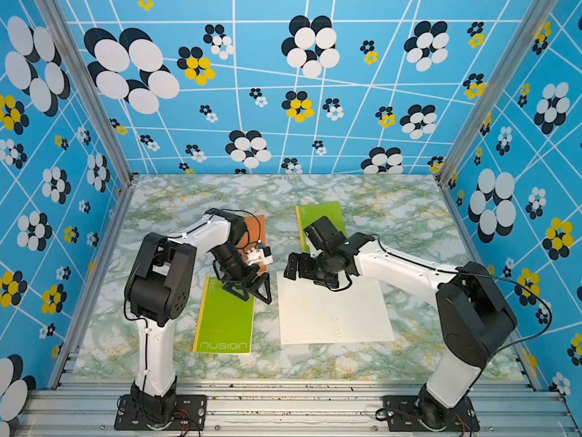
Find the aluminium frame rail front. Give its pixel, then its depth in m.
(117, 422), 0.738 m
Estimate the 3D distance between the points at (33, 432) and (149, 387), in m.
0.352
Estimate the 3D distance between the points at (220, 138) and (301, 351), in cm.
71.5
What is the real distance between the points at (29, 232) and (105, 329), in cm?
31.6
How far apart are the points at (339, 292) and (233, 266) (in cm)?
26.0
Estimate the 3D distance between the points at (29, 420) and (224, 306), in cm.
50.9
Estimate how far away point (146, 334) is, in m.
0.574
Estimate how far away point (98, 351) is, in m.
0.845
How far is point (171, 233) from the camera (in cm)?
107.5
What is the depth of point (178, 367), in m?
0.820
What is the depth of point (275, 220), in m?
1.108
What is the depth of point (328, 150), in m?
1.183
